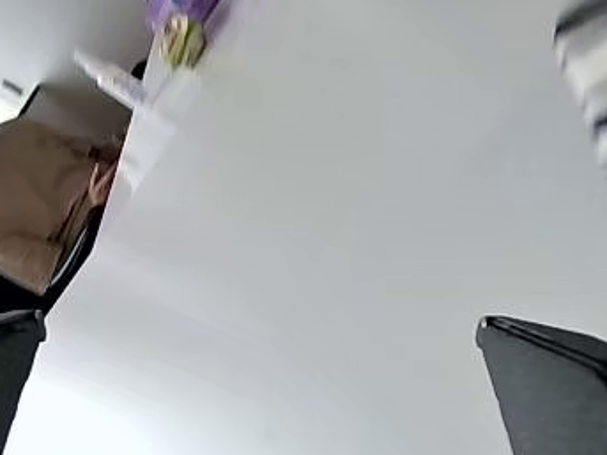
Length of the straight line joining the point at [547, 340] and the point at [0, 406] (metres)? Answer: 0.086
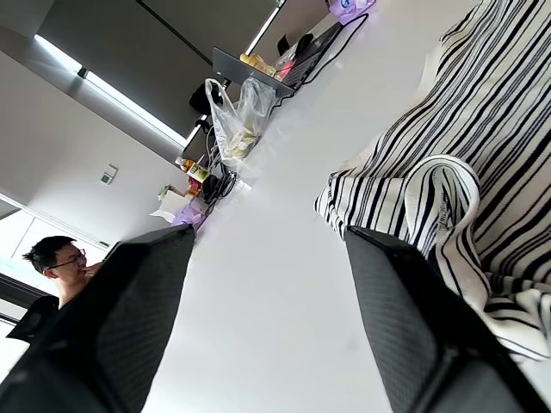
Length of the straight line joining the point at [321, 201] and the point at [300, 89] (metres)? Answer: 0.575
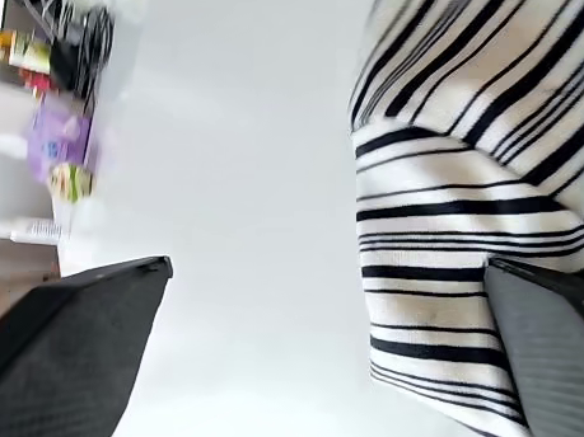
Length of the straight line joining the point at [545, 217] and the point at [484, 81] (metres)? Answer: 0.035
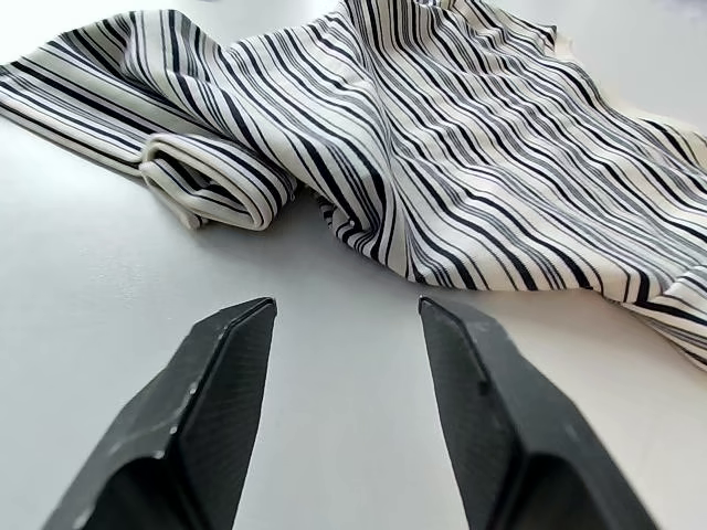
Length of the straight line joining the point at [507, 299] and the point at [238, 435] (metres)? Answer: 0.145
